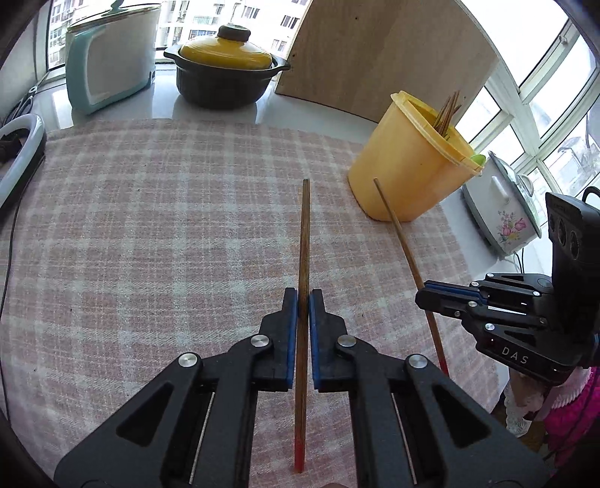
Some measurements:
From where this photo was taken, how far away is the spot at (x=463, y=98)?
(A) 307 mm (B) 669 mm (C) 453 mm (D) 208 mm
C
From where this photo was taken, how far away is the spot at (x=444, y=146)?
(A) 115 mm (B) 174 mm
B
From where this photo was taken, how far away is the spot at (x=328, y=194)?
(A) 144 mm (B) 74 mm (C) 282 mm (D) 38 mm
C
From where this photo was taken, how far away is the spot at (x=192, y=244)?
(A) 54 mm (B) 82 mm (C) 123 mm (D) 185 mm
D
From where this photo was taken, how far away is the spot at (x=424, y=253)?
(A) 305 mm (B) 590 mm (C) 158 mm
A
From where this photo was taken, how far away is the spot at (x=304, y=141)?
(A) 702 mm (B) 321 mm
B
